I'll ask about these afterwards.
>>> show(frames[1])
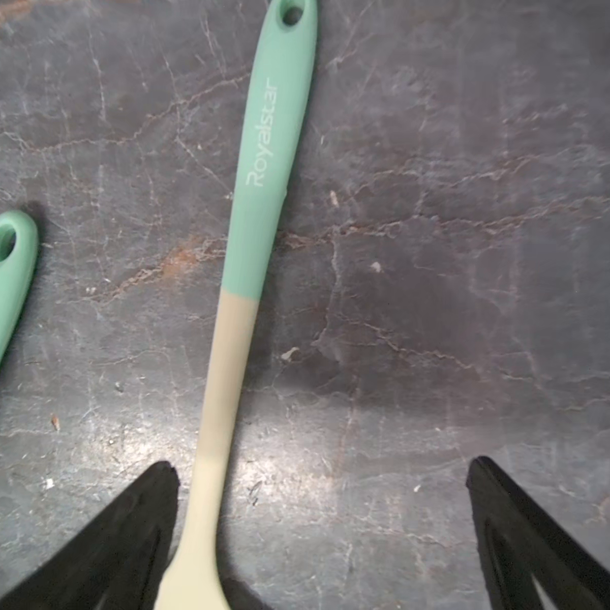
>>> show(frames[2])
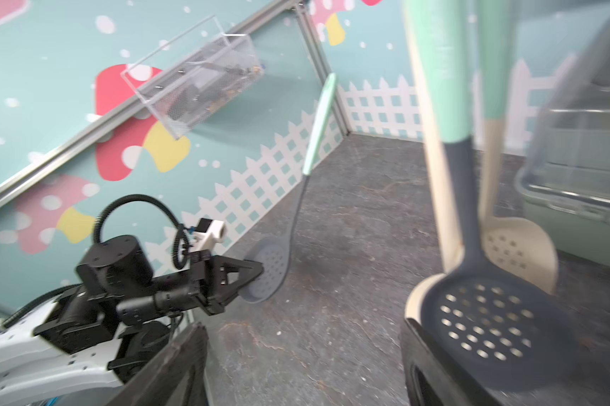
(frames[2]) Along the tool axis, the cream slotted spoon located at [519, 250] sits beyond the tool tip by 135 millimeters.
